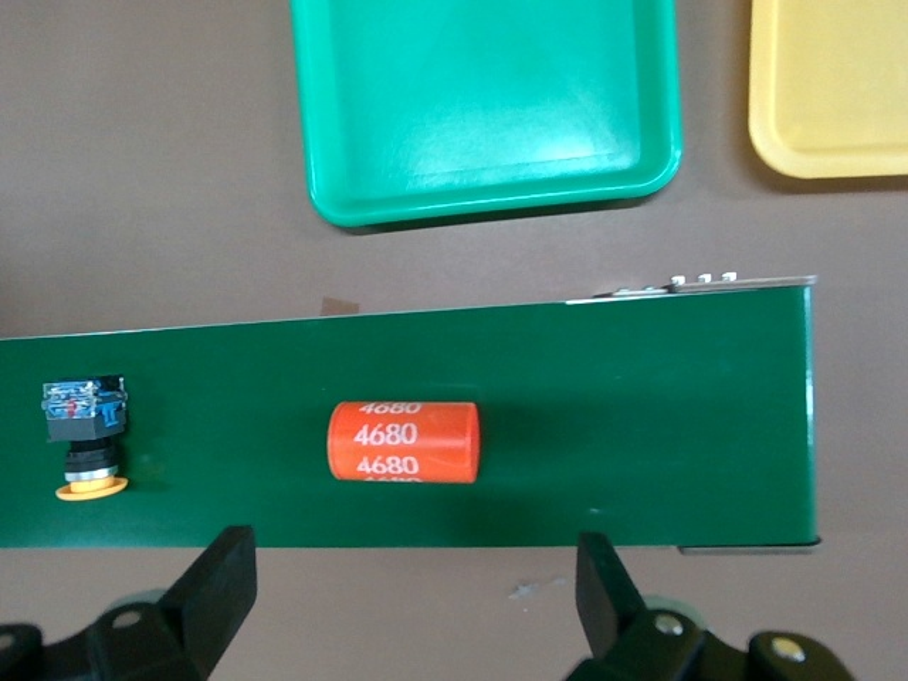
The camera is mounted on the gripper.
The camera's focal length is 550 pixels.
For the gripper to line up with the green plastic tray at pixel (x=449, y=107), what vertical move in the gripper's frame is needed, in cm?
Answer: You need 20.1 cm up.
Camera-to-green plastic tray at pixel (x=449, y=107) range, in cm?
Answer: Depth: 39.1 cm.
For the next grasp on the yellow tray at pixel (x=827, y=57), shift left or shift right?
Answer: From what I can see, right.
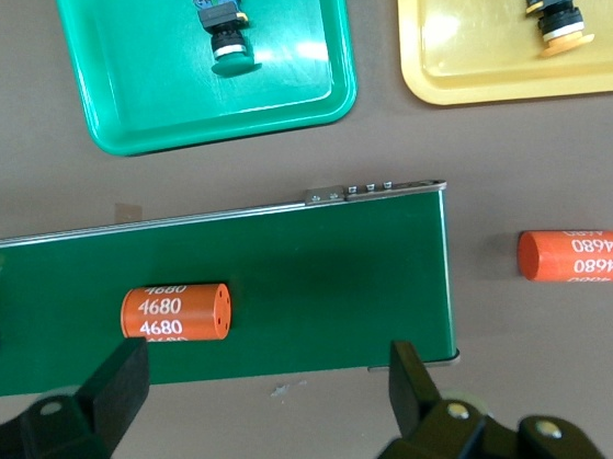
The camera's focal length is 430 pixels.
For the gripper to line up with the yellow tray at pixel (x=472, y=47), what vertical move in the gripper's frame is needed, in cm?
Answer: You need 16.8 cm up.
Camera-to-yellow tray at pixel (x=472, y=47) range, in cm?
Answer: Depth: 37.6 cm.
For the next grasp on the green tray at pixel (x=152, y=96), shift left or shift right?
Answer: From what I can see, left.
